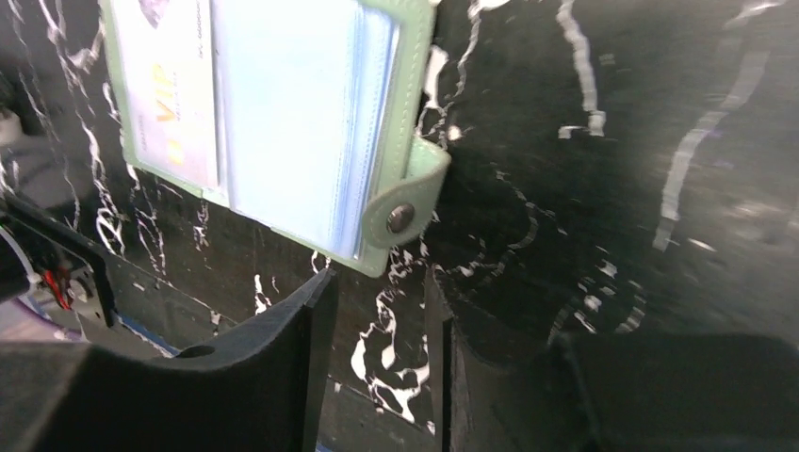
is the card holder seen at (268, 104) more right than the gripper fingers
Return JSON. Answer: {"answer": false}
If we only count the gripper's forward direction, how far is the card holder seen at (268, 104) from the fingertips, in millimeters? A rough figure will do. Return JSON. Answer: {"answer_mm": 55}
